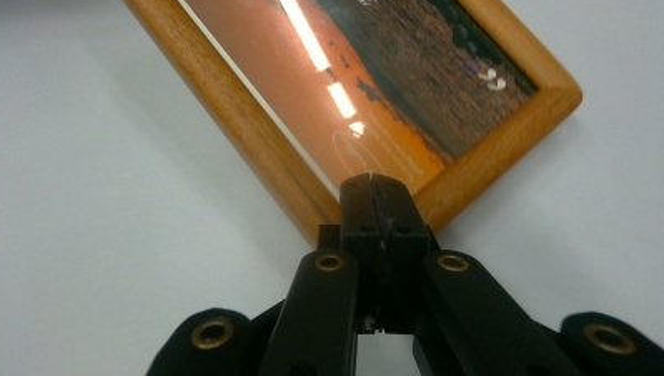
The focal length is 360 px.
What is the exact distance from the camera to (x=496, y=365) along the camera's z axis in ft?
0.16

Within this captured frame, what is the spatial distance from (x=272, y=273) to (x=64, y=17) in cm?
19.1

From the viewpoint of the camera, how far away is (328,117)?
0.374 ft

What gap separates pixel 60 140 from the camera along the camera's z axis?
161mm

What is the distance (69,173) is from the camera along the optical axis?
15.3 centimetres

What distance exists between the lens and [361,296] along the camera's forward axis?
7.6cm

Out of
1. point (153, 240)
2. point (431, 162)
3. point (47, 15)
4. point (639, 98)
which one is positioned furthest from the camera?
point (47, 15)

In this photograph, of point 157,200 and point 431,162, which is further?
point 157,200

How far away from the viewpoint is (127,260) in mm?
135

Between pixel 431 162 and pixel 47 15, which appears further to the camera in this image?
pixel 47 15

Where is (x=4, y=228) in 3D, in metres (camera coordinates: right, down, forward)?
(-0.130, 0.016, 0.143)

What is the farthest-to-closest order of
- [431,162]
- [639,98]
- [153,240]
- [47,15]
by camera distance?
1. [47,15]
2. [639,98]
3. [153,240]
4. [431,162]

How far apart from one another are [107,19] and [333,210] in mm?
186

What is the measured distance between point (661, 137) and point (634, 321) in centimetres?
8.3

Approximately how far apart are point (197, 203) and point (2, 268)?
0.07 metres

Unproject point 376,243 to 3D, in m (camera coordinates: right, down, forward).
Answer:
(0.010, 0.012, 0.077)

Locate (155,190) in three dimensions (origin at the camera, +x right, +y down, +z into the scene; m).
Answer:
(-0.072, 0.001, 0.149)

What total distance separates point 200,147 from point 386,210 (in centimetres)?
10.4

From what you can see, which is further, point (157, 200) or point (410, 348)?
point (157, 200)

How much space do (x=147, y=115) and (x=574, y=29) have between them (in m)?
0.21

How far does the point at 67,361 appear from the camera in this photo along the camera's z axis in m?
0.12

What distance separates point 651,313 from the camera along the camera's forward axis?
12.1cm

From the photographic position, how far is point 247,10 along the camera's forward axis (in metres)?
0.13
